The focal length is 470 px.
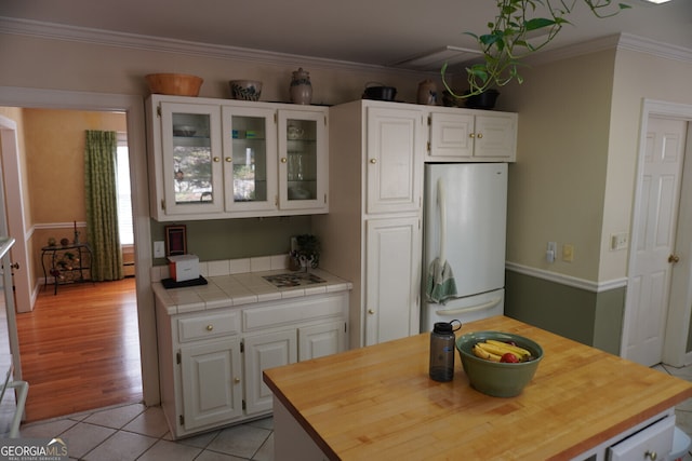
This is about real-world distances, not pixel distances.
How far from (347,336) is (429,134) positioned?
1.48 meters

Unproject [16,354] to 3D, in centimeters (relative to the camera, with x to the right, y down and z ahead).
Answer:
(-217, 82, 312)

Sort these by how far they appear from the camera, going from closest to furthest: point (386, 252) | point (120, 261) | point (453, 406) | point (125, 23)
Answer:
point (453, 406), point (125, 23), point (386, 252), point (120, 261)

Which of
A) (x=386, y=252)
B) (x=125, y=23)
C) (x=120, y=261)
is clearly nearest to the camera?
(x=125, y=23)

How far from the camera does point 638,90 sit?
3080mm

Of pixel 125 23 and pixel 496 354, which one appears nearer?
pixel 496 354

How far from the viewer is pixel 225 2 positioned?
2.30 metres

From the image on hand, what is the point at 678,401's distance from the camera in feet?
5.38

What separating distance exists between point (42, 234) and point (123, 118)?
198cm

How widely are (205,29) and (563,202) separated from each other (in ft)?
8.46

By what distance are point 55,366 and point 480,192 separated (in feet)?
12.1

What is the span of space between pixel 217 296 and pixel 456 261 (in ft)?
5.33

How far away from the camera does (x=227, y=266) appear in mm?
3371

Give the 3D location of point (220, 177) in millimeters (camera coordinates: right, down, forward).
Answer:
(-789, -332, 2961)

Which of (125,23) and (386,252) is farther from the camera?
(386,252)

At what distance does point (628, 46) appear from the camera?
2.96 meters

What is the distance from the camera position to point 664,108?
3.23 metres

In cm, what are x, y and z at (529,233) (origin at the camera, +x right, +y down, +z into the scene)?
(138, 2, 355)

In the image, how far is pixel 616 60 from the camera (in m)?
2.94

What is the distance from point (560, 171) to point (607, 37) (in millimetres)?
875

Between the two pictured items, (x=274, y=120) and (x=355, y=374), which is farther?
(x=274, y=120)

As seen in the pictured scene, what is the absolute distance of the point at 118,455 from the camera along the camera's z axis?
2719mm

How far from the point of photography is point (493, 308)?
3566 millimetres
